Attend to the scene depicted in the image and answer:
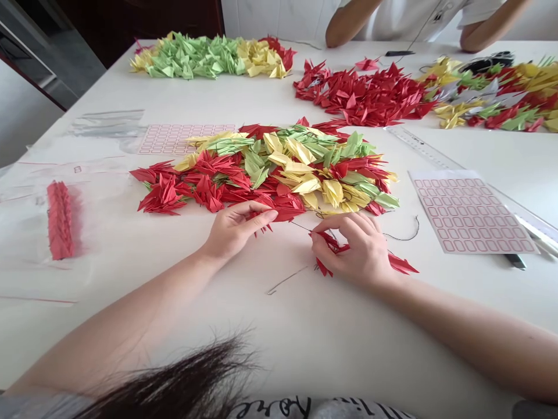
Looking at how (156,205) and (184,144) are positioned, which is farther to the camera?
(184,144)

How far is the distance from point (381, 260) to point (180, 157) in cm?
40.2

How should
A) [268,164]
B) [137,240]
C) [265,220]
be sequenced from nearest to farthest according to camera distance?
[265,220] → [137,240] → [268,164]

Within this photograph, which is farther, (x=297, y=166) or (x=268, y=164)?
(x=268, y=164)

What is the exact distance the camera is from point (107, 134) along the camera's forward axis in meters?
0.37

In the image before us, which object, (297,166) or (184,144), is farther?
(184,144)

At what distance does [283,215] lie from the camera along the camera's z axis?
230mm

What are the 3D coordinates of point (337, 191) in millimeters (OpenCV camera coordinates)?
(92, -37, 308)

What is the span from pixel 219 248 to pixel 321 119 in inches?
17.77

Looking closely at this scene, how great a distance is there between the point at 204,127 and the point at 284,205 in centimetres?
31.3

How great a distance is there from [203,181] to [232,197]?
0.186ft

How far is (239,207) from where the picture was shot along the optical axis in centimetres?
23.9

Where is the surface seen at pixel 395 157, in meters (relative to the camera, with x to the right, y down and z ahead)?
(0.231, -0.137, 0.401)

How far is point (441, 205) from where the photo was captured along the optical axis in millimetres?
350

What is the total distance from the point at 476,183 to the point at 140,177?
606 mm

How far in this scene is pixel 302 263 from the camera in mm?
282

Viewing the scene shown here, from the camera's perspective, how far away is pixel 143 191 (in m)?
0.32

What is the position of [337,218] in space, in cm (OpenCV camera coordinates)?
(6.7, 1.4, 22.2)

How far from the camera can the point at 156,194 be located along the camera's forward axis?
0.871 feet

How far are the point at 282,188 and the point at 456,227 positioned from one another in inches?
11.51

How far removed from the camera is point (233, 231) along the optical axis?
8.40 inches

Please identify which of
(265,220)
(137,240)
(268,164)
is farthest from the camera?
(268,164)

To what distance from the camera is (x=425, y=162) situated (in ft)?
1.31
